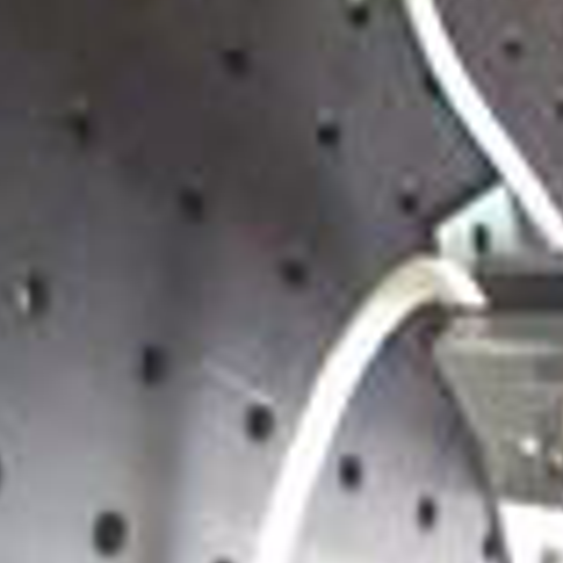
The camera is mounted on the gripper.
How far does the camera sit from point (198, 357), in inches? About 6 in.
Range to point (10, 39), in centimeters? About 13 cm.
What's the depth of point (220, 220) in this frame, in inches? About 6 in.
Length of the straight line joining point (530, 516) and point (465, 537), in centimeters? About 2 cm.
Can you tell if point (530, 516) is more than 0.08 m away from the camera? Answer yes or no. Yes.
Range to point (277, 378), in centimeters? About 15 cm.
